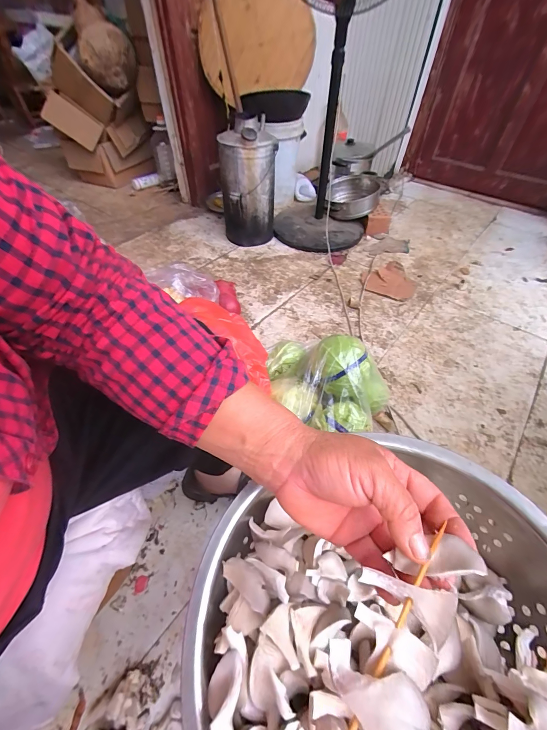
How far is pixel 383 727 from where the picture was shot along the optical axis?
14.3cm

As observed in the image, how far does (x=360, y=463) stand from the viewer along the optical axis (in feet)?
0.667

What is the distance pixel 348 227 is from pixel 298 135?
41.5 cm

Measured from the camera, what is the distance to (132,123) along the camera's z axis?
4.839ft

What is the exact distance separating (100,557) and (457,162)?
190.4 cm

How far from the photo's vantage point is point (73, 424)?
321 mm

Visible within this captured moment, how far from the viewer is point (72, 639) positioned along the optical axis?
371mm

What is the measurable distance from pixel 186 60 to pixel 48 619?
5.036 ft

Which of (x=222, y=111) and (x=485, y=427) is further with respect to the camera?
(x=222, y=111)

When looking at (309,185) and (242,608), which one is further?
(309,185)

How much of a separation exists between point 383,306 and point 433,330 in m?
0.182

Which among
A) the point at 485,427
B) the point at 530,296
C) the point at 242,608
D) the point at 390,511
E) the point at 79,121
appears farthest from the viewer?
the point at 79,121

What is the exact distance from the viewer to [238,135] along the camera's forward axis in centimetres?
101.0

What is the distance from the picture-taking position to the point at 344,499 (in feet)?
0.674

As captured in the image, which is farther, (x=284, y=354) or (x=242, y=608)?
(x=284, y=354)

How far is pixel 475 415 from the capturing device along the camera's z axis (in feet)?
2.641

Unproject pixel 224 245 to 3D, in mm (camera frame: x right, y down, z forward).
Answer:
(-208, -501, 1300)

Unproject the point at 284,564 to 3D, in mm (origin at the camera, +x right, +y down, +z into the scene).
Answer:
(11, 204, 317)

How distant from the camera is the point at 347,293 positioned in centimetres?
112.0

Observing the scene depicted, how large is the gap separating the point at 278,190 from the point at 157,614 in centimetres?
152.1

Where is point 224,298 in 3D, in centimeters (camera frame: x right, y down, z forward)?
(-14.4, -19.7, 91.0)

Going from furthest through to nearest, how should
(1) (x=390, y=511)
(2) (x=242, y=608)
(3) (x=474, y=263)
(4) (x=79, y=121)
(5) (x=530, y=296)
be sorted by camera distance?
(4) (x=79, y=121) → (3) (x=474, y=263) → (5) (x=530, y=296) → (2) (x=242, y=608) → (1) (x=390, y=511)

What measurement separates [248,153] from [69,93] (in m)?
0.928
